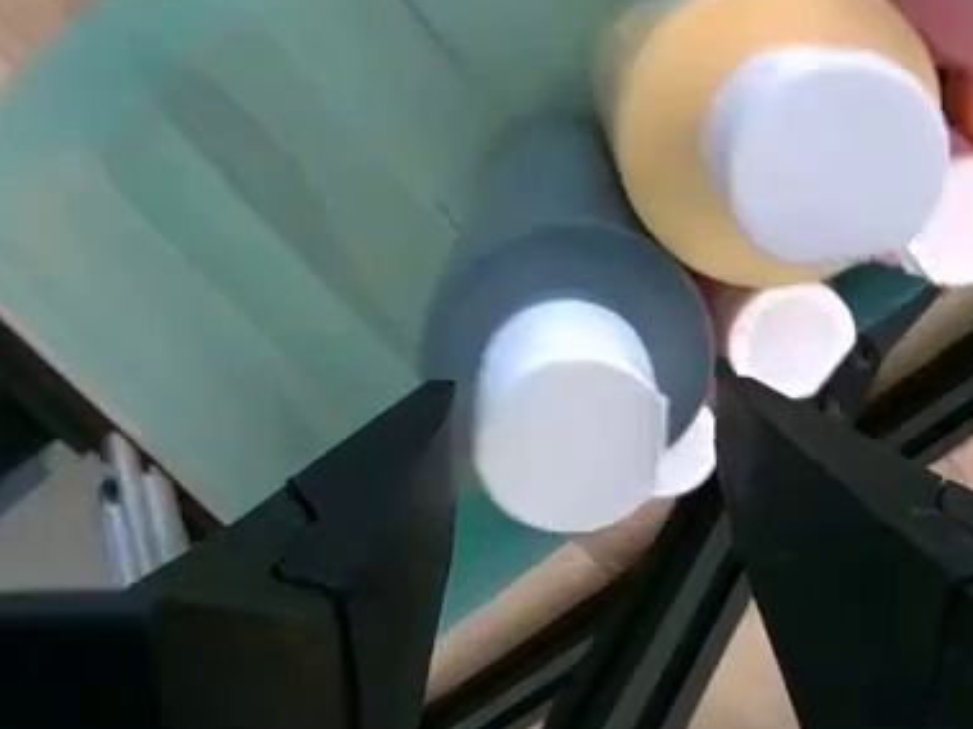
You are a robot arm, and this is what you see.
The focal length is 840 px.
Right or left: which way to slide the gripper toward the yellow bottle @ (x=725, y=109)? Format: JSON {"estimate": "right"}
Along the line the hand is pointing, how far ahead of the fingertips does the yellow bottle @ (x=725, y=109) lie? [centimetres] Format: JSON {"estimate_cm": 1.5}
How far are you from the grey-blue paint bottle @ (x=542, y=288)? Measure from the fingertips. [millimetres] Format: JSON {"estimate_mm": 29}
